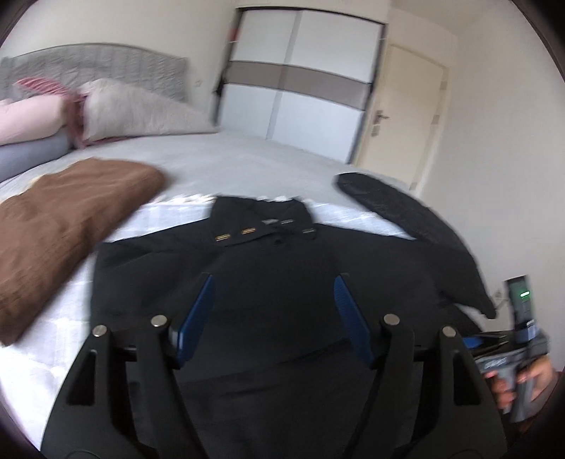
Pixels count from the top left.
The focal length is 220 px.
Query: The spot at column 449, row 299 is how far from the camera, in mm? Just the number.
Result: 319
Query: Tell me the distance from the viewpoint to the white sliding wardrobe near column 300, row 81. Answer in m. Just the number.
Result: 1.868
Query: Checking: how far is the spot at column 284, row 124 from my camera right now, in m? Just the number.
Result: 2.108
